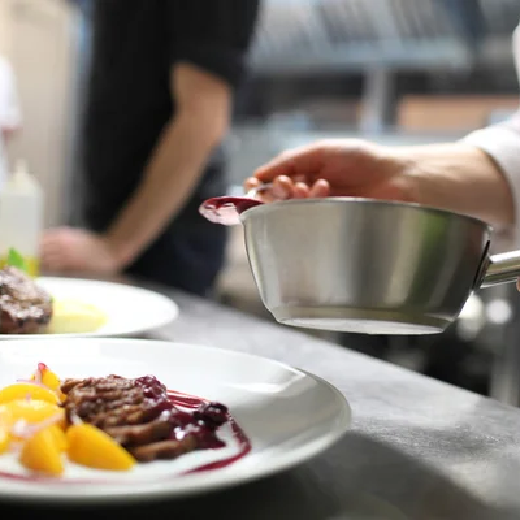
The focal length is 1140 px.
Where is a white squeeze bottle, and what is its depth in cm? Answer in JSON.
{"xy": [20, 219], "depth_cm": 154.0}
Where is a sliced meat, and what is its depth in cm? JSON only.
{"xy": [142, 416], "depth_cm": 78.8}
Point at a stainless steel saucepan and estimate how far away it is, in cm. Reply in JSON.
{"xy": [373, 263], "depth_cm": 82.9}
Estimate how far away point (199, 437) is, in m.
0.790
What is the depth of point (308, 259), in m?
0.843
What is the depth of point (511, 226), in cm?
128.2
